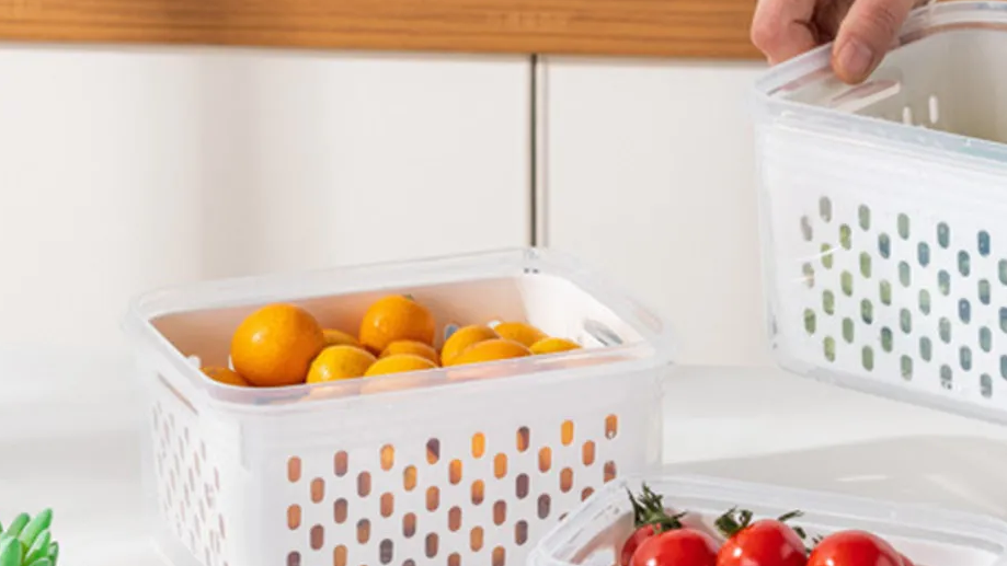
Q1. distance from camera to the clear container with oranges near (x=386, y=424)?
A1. 1.55 meters

